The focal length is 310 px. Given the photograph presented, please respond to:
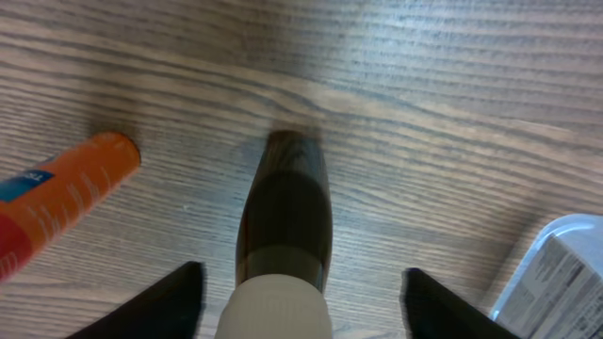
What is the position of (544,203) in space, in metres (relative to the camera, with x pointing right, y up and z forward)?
(0.137, -0.019, 0.172)

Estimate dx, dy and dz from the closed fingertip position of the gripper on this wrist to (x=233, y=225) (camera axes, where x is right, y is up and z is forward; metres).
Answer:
(-0.041, 0.001, 0.087)

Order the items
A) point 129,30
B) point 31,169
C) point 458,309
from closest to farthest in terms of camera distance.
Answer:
point 458,309 → point 31,169 → point 129,30

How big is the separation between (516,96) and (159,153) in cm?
18.4

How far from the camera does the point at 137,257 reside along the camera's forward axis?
19.4 centimetres

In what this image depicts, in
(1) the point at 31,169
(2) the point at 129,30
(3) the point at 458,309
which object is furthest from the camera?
(2) the point at 129,30

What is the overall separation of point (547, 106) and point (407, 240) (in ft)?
0.329

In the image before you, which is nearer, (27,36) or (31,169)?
(31,169)

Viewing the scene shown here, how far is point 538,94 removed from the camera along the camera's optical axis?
147 millimetres

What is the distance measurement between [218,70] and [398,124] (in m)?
0.092

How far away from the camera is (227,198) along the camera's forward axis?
0.573 feet

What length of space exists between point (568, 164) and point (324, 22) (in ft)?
0.490

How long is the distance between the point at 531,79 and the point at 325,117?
10.0 centimetres

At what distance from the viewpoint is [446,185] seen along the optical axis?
169mm

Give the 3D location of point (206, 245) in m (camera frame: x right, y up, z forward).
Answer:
(-0.060, -0.046, 0.189)

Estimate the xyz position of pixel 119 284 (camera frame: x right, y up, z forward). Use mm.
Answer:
(-124, -77, 204)

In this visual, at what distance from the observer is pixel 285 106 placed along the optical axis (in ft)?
0.499

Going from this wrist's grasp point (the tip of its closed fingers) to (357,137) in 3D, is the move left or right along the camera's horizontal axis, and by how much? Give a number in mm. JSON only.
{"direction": "right", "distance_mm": 29}

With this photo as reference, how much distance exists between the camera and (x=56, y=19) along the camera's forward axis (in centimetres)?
13.7

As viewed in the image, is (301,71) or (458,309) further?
(301,71)

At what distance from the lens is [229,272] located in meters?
0.198

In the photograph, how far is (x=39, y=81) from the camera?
14.9cm

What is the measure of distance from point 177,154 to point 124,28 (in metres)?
0.064

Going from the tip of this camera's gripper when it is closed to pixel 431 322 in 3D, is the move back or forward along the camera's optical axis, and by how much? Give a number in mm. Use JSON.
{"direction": "back", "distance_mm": 18}

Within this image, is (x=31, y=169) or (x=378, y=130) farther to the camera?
(x=378, y=130)

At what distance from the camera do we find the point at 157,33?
0.457ft

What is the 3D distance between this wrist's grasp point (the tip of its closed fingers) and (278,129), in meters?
0.083
